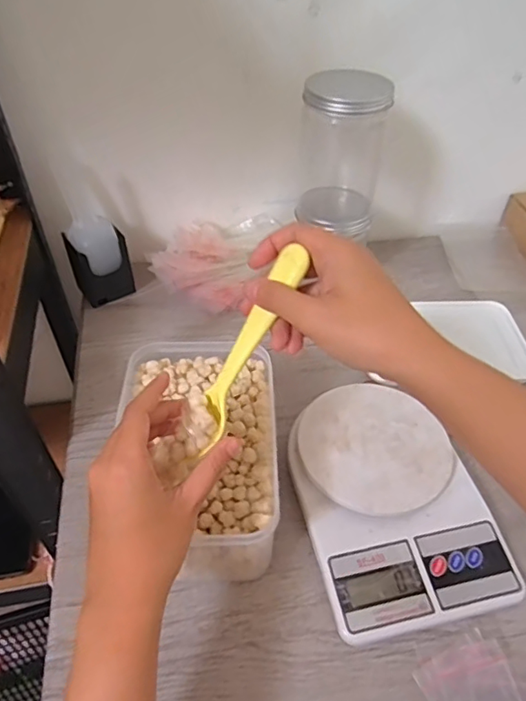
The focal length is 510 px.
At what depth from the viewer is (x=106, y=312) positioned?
0.648 m

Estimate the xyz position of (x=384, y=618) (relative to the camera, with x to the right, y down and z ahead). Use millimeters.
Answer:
(92, 203, 385)

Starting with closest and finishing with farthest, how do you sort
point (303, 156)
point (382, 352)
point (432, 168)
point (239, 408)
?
point (382, 352) < point (239, 408) < point (303, 156) < point (432, 168)

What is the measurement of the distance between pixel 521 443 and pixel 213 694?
0.277 m

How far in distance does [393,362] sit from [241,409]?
0.639 feet

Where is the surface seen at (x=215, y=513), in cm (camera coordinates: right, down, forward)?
(-3.6, 12.5, 39.2)

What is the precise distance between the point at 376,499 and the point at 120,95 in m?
0.514

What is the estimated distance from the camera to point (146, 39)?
22.02 inches

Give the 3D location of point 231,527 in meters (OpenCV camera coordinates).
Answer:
(-0.024, 0.135, 0.388)

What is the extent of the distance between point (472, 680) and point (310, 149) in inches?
22.02

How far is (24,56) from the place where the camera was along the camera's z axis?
0.532 m

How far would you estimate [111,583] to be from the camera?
27.8 cm

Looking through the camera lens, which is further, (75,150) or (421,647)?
(75,150)

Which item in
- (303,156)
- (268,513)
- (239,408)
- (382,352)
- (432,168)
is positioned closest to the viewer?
(382,352)

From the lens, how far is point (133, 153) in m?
0.635

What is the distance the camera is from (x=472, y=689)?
0.359 metres

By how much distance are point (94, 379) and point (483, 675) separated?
1.466 ft

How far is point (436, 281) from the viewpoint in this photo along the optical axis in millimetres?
699

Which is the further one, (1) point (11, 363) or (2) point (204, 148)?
(2) point (204, 148)

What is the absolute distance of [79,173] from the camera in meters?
0.623

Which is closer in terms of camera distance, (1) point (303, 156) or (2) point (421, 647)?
(2) point (421, 647)

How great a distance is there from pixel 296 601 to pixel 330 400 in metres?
0.184

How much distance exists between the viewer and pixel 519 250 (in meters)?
0.739
